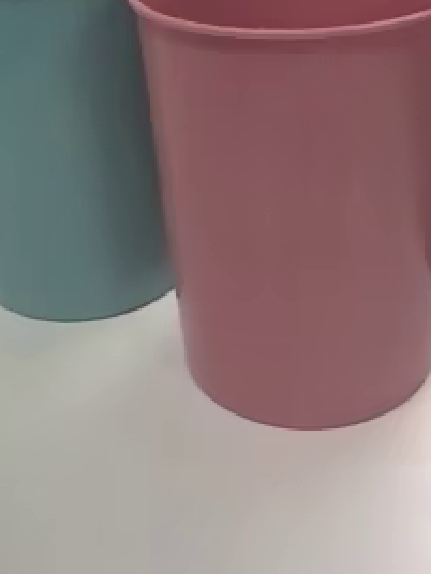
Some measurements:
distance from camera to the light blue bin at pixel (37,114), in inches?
18 in.
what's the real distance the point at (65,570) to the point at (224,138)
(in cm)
21 cm.
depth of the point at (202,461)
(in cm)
44 cm.
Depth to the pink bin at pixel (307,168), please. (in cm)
36 cm.
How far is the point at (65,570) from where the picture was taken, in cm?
40 cm.
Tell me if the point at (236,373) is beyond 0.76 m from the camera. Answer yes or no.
No.
